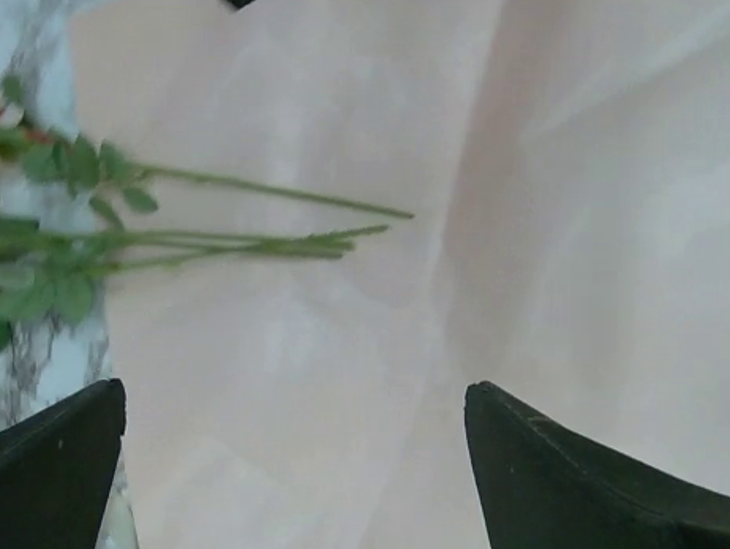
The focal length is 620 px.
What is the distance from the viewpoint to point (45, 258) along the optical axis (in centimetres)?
48.7

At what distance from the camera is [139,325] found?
1.666 feet

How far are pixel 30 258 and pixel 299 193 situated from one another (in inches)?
8.92

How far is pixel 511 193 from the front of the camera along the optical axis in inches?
20.48

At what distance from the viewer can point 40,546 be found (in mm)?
98

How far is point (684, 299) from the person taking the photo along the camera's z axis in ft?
1.590

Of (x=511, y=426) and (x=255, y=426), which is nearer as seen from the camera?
(x=511, y=426)

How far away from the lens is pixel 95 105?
1.816ft

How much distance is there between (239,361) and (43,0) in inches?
15.58

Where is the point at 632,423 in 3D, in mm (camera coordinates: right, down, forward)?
(200, 112, 472)

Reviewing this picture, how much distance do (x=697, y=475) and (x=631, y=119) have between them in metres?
0.276

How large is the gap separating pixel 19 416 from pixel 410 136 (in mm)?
408

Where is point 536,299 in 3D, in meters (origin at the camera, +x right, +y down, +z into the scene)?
(0.135, 0.021, 0.500)

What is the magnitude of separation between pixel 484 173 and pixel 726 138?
18.1cm

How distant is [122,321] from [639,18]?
488 mm

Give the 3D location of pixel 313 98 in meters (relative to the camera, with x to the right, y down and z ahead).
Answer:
(-0.045, -0.151, 0.545)

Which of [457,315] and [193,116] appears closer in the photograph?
[457,315]

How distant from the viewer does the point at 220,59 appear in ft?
1.827

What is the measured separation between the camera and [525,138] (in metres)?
0.529

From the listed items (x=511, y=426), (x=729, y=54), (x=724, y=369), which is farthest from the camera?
(x=729, y=54)

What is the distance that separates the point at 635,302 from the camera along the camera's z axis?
0.491m

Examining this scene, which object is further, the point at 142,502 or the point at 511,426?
the point at 142,502

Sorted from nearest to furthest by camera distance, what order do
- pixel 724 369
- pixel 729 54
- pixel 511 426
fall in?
1. pixel 511 426
2. pixel 724 369
3. pixel 729 54
